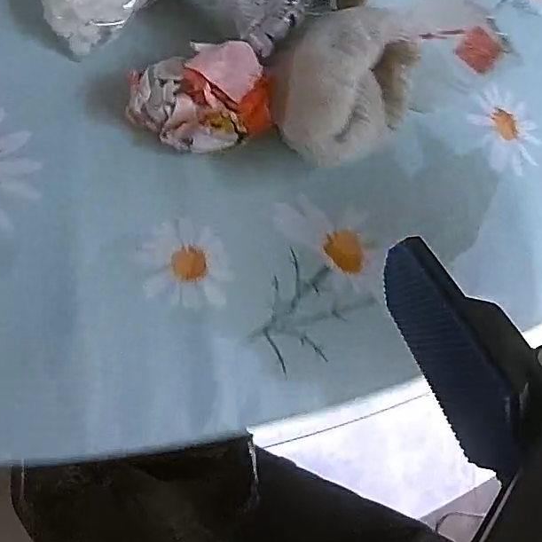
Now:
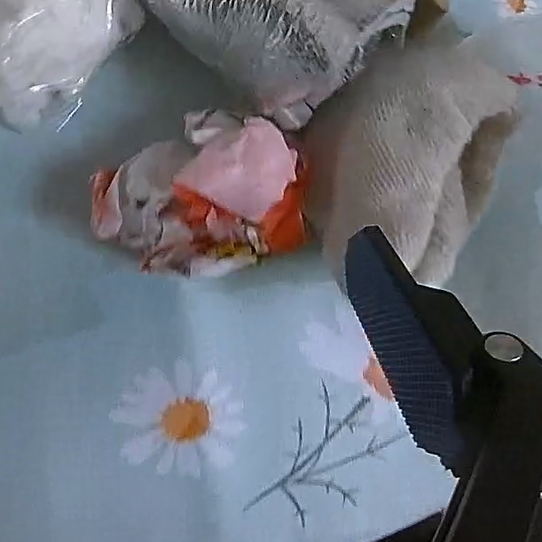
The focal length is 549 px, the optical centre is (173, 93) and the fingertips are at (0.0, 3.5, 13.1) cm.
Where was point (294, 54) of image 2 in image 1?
out of view
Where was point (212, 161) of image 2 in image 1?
[207, 57]
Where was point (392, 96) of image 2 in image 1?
[323, 29]
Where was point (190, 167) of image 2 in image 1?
[194, 60]
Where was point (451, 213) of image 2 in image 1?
[370, 104]
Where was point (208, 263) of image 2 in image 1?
[205, 135]
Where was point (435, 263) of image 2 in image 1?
[357, 131]
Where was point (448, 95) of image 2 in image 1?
[360, 26]
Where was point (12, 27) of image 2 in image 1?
out of view
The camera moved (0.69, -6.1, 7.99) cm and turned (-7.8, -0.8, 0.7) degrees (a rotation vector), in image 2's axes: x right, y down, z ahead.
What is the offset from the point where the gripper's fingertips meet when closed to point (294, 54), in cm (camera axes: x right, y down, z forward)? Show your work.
Match in image 1: out of view, so can't triangulate
Depth by eye ≈ 13.3 cm
Right of the camera = (x - centre x) · depth / focal length = (294 - 173) · 13.3 / 549 = 2.9 cm
Down from the camera = (y - centre y) · depth / focal length = (54 - 93) · 13.3 / 549 = -0.9 cm
Offset = (right, down, depth) - fingertips = (2.9, -0.9, 13.3) - (0.0, 3.5, 13.1) = (2.9, -4.4, 0.2) cm
Between the fingers? no
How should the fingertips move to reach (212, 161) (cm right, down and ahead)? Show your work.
Match in image 1: (207, 57)
Lens distortion: small
With the camera's turn undone = (207, 57) rotated by (7.8, 0.8, -0.7) degrees = (215, -20)
Disparity in y = -20 - 161 = -181 px
Pixels from centre = -20 - 93 = -113 px
Depth = (focal length · move down - pixels from centre · move ahead) / disparity = (549 · (-6.1) - (-113) · 7.99) / (-181) = (-3348.9 - (-902.87)) / (-181) = -2446.03 / (-181) = 13.5 cm
Right of the camera = (x - centre x) · depth / focal length = (212 - 173) · 13.5 / 549 = 1.0 cm
Down from the camera = (y - centre y) · depth / focal length = (161 - 93) · 13.5 / 549 = 1.7 cm
Offset = (right, down, depth) - fingertips = (1.0, 1.7, 13.5) - (0.0, 3.5, 13.1) = (1.0, -1.8, 0.4) cm
Between the fingers? maybe
